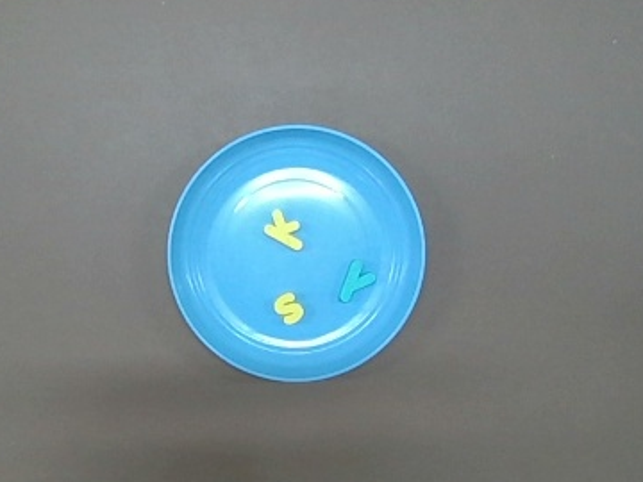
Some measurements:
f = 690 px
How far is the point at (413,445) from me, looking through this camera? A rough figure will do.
57 cm
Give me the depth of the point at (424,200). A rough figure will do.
57 cm
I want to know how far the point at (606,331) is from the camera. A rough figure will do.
58 cm
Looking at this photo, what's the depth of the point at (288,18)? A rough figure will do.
55 cm
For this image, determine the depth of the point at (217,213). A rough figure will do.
54 cm
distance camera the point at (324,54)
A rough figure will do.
55 cm
